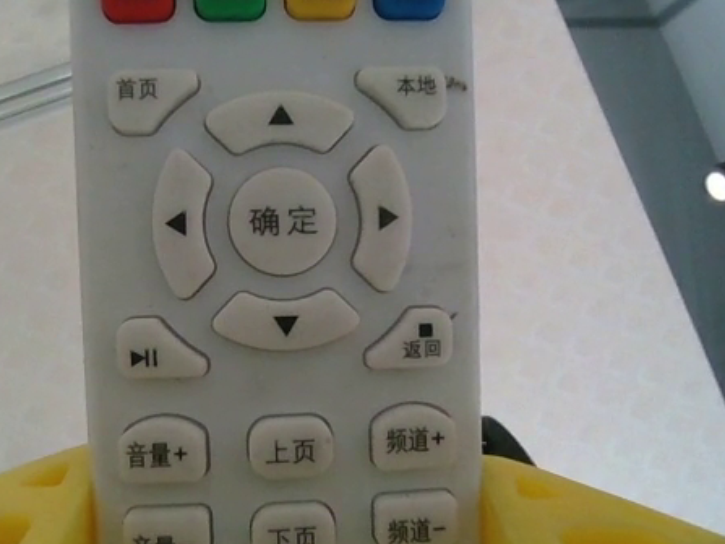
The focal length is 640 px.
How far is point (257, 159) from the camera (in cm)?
7.2
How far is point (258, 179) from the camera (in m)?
0.072
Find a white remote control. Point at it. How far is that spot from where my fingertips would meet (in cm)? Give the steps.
Where the fingertips would meet: pixel (294, 487), depth ~ 9.5 cm
White remote control: pixel (274, 101), depth ~ 7.1 cm
Ahead = object depth - fingertip depth = 7.1 - 9.5 = -2.4 cm
Right of the fingertips ~ -0.2 cm
Down from the fingertips ~ -5.1 cm
Total distance = sqrt(ahead**2 + right**2 + down**2) = sqrt((-2.4)**2 + (-0.2)**2 + (-5.1)**2) = 5.6 cm
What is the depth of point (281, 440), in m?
0.072
